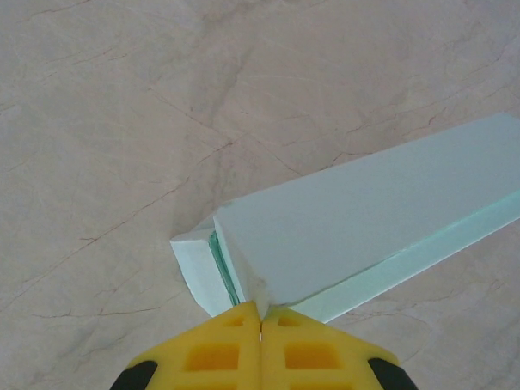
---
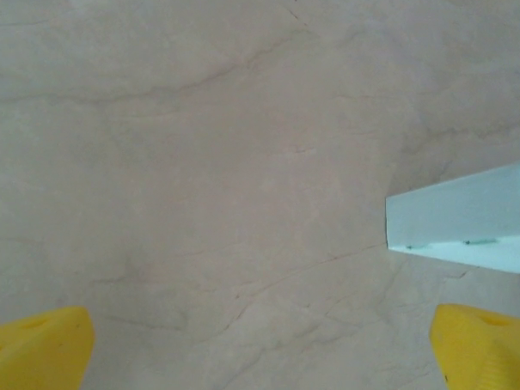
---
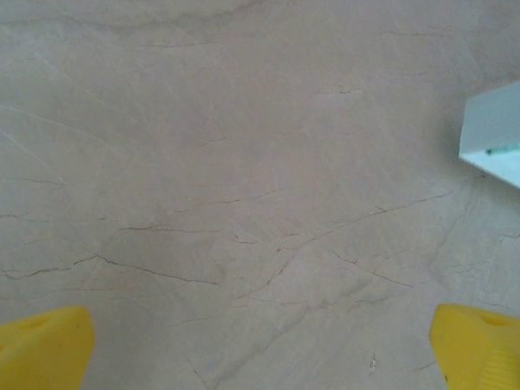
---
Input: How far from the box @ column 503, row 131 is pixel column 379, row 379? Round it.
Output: 6 inches
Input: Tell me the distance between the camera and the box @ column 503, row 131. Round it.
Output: 7 inches
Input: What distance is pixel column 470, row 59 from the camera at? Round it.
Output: 10 inches
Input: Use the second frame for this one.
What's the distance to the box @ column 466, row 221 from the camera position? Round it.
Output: 8 inches
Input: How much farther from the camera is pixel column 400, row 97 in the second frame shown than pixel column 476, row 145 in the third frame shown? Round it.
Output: 4 inches
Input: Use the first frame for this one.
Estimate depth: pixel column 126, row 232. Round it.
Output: 7 inches
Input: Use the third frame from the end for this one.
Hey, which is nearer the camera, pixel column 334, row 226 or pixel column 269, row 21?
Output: pixel column 334, row 226
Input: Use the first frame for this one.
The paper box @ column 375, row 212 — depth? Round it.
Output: 4 inches
